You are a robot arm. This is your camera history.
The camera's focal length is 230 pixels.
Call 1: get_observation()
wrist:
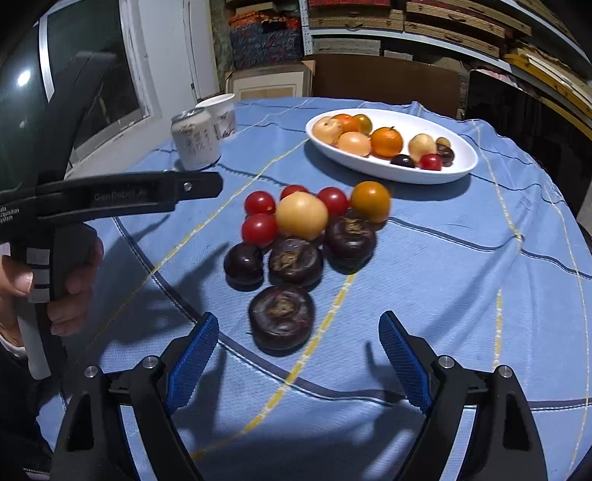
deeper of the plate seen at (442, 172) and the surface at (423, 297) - the plate seen at (442, 172)
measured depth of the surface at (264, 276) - 17.8 cm
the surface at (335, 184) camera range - 25.6 cm
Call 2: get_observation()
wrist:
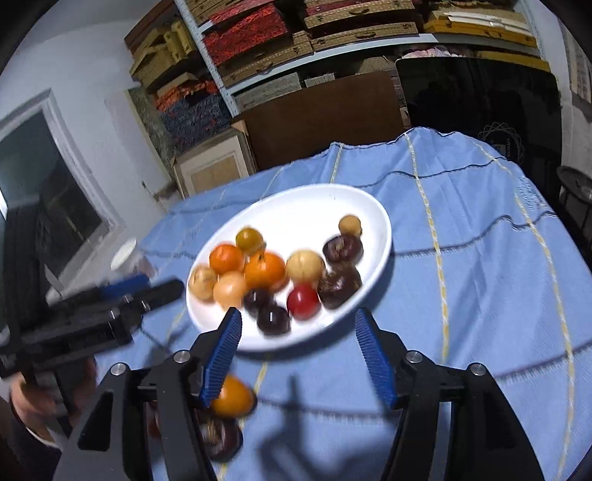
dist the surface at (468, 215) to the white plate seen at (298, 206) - 24.2 cm
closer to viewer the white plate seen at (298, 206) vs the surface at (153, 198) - the white plate seen at (298, 206)
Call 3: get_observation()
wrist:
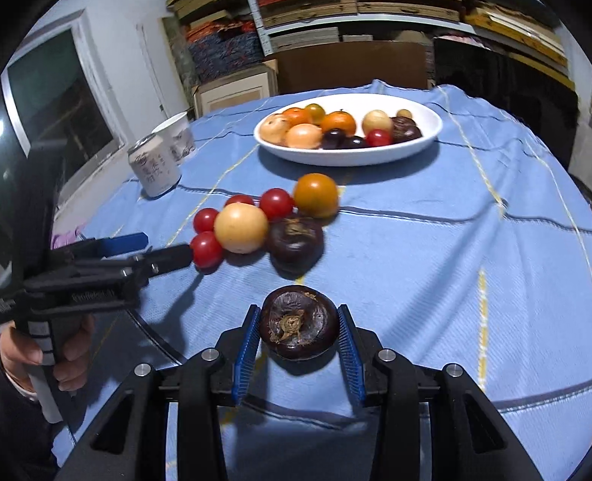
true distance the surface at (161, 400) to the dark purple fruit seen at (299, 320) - 7.1 cm
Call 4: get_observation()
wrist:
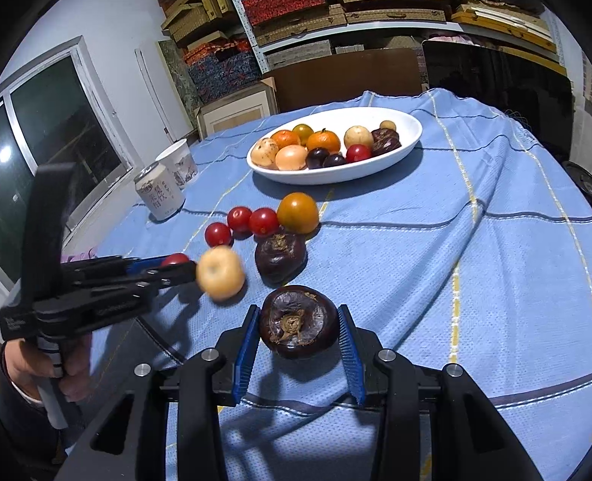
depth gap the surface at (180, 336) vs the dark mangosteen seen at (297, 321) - 7.1 cm
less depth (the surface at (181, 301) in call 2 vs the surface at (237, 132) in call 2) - the surface at (181, 301) in call 2
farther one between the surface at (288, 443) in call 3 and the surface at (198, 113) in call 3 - the surface at (198, 113) in call 3
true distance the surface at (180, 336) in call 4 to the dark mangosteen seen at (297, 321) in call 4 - 13.4 cm
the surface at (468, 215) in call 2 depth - 22.9 cm
